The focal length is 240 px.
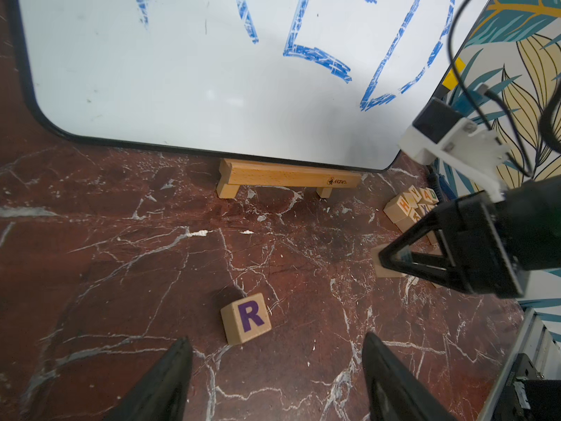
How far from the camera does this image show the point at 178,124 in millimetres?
189

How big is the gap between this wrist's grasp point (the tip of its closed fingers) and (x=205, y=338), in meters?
0.126

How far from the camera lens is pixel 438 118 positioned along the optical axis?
0.651ft

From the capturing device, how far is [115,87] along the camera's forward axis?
0.155 meters

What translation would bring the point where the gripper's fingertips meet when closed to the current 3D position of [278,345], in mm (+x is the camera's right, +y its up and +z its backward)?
(0, -70, -129)

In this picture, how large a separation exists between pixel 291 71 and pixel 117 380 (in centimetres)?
26.0

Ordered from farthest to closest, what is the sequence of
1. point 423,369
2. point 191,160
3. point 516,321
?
1. point 516,321
2. point 423,369
3. point 191,160

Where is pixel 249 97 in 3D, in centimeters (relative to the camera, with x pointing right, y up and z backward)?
(-2.7, 9.3, -20.6)

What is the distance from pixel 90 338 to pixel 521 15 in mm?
961

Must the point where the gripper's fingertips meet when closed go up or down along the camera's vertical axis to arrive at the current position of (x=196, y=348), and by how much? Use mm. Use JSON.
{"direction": "down", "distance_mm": 53}

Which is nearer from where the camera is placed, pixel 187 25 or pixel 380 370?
pixel 380 370

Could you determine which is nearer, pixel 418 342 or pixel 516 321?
pixel 418 342

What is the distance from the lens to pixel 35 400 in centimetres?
13.5

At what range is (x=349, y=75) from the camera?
245 mm

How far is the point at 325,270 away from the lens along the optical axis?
297mm

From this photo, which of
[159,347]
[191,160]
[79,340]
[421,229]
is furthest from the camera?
[191,160]

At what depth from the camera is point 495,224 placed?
166 mm

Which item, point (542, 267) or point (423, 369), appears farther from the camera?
point (423, 369)

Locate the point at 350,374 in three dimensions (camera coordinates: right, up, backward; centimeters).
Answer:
(7.4, -16.2, -25.0)

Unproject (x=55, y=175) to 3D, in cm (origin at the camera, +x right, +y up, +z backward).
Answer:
(-18.4, 2.6, -18.8)

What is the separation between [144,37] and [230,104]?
0.232 ft

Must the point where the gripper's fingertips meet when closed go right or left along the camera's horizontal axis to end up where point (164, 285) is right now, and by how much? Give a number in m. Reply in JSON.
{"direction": "left", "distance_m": 0.095}

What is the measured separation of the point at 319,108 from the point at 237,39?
108mm

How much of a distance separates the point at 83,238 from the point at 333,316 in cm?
25.2

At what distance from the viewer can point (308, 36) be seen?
0.202m

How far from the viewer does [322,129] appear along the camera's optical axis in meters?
0.270

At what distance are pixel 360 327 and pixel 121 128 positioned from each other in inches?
12.08
